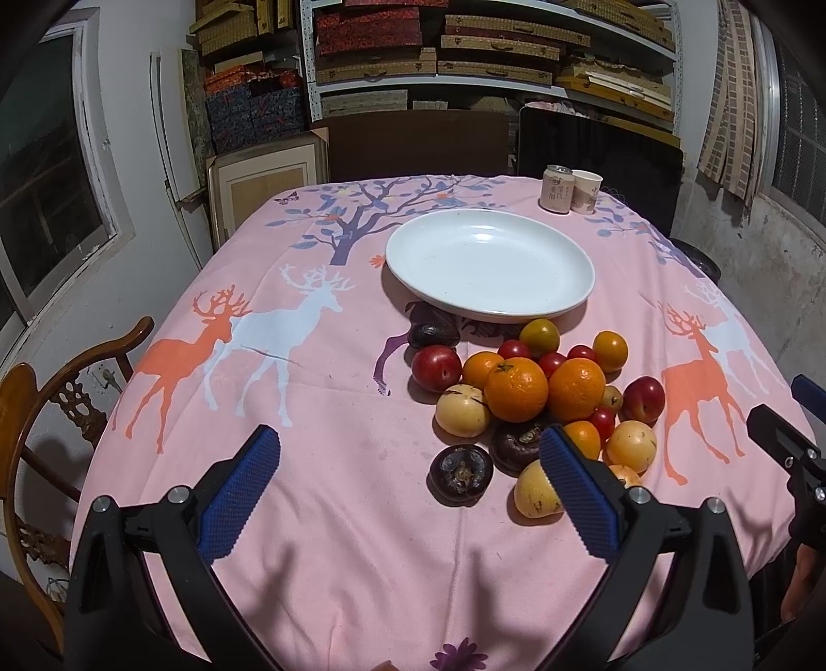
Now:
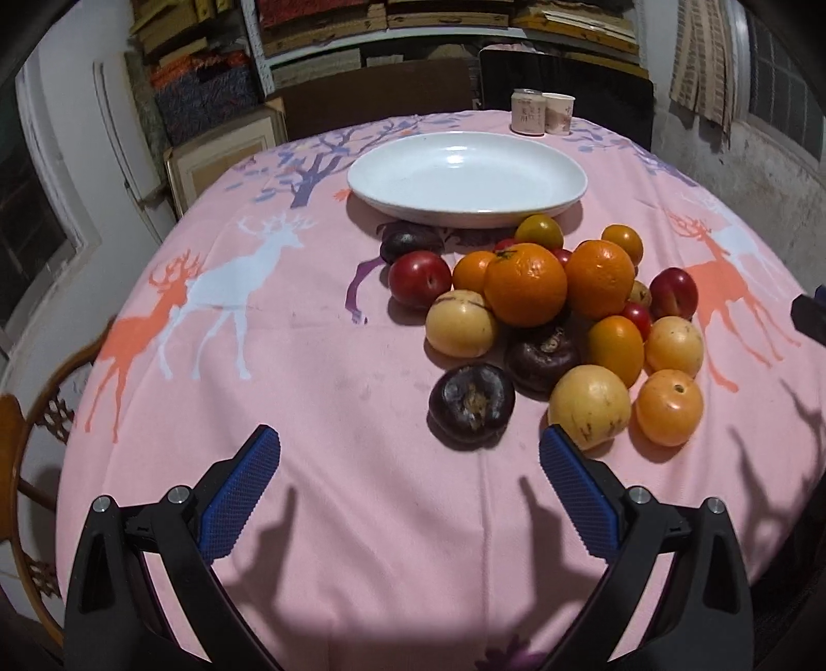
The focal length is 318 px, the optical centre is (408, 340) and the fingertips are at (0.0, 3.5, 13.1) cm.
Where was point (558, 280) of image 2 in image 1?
[541, 393]
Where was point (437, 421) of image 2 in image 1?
[434, 483]
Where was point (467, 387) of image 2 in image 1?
[459, 462]
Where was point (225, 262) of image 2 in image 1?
[269, 310]
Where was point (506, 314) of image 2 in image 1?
[497, 411]
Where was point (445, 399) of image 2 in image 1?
[442, 469]
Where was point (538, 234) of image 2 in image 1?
[538, 338]
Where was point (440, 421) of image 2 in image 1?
[436, 484]
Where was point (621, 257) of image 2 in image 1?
[596, 376]
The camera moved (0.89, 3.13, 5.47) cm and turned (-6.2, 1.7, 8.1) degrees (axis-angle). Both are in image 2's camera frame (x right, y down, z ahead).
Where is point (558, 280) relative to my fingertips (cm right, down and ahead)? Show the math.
In image 1: (541, 393)
Lens distortion: too large to triangulate
Depth: about 14.5 cm
Right of the camera: about 7.6 cm
Down from the camera: about -3.0 cm
Offset = (right, down, depth) - fingertips = (7.6, -3.0, 14.5) - (0.0, 3.5, 13.1) = (7.6, -6.5, 1.4) cm
Would closing now pinch that exact spot? no
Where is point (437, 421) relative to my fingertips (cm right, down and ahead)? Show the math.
In image 1: (434, 483)
Lens distortion: too large to triangulate
Depth: about 14.5 cm
Right of the camera = (x - centre x) * depth / focal length = (437 - 408) * 14.5 / 318 = 1.3 cm
Down from the camera = (y - centre y) * depth / focal length = (421 - 340) * 14.5 / 318 = 3.7 cm
Offset = (right, down, depth) - fingertips = (1.3, 3.7, 14.5) - (0.0, 3.5, 13.1) = (1.3, 0.2, 1.4) cm
Would closing now pinch that exact spot? maybe
